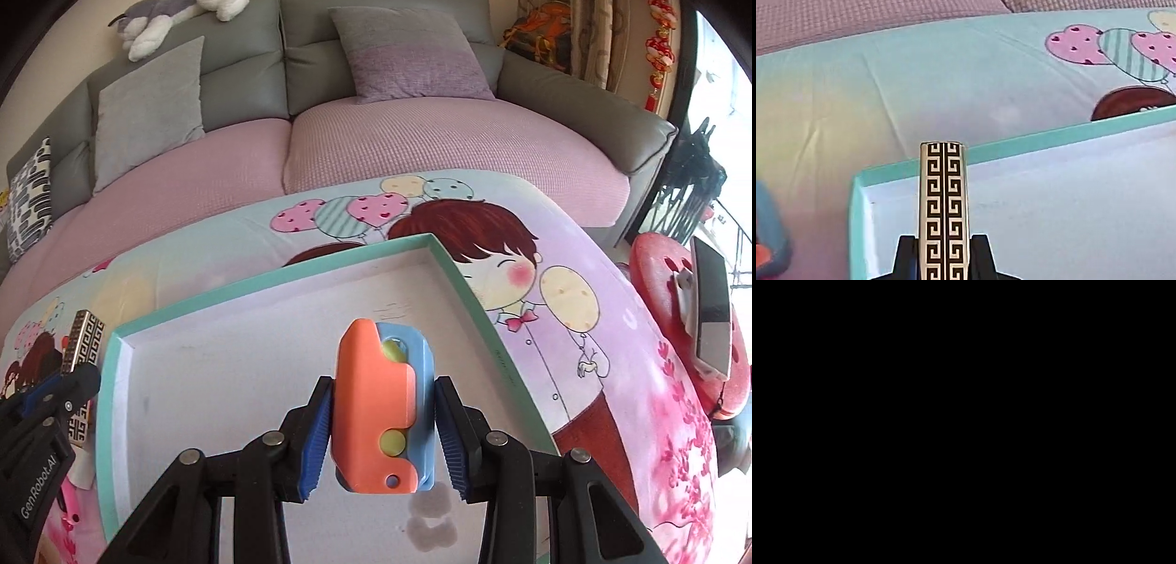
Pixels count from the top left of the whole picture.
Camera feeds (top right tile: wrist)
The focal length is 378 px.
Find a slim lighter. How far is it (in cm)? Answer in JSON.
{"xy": [942, 249], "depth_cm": 10.6}
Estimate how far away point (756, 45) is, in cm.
37.0
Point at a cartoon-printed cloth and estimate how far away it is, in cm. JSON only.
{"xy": [817, 121], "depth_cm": 27.0}
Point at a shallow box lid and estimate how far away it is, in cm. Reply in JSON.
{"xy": [1062, 145], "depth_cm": 21.7}
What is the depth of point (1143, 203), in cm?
20.6
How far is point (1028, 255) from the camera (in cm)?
19.7
